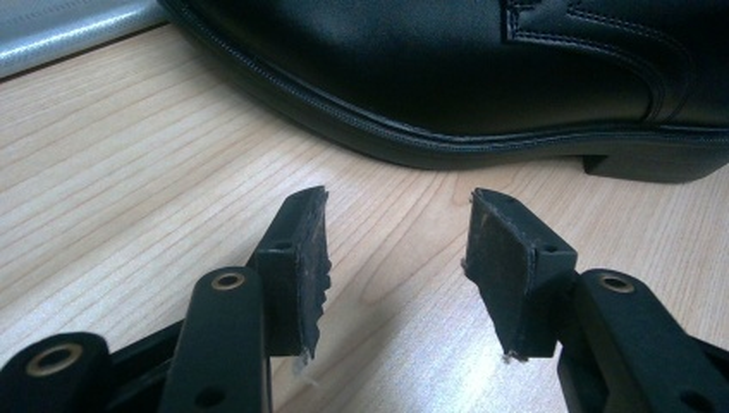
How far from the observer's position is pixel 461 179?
16.4cm

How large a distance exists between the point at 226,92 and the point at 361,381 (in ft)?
0.42

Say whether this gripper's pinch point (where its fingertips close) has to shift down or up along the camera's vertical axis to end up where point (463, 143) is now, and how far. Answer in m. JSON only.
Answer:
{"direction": "up", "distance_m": 0.032}

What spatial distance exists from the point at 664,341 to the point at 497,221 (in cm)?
3.9

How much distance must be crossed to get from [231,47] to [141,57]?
5.3 centimetres

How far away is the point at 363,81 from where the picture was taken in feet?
0.44

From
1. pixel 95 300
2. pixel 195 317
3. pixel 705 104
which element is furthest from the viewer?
pixel 705 104

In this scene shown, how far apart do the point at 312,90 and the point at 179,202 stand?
0.06 m

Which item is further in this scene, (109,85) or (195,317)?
(109,85)

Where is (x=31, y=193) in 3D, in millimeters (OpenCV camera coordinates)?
(-111, -4, 124)

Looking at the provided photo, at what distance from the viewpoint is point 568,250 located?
0.238 ft

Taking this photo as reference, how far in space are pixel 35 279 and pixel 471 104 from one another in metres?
0.15

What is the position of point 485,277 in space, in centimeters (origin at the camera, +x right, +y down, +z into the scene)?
(3.1, 1.8, 9.4)

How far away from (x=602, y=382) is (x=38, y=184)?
168mm

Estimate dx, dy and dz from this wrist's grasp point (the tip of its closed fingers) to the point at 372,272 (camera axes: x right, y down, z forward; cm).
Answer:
(-0.7, 1.6, 2.0)

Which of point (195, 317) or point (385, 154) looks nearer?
point (195, 317)

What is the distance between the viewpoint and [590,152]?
159mm

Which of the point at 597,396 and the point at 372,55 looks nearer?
the point at 597,396

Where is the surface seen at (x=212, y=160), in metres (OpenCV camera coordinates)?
(-0.059, -0.018, 0.144)

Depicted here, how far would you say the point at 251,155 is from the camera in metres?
0.15

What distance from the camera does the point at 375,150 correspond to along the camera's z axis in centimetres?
15.1

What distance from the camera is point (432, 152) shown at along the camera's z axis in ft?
0.48

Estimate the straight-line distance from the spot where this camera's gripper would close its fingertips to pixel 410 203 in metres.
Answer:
0.04

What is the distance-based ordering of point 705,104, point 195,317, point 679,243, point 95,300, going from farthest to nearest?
point 679,243 → point 705,104 → point 95,300 → point 195,317

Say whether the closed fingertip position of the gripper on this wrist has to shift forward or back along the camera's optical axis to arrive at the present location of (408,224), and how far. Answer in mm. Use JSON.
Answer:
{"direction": "forward", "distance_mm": 34}

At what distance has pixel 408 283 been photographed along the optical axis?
13.5cm

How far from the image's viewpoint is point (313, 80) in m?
0.14
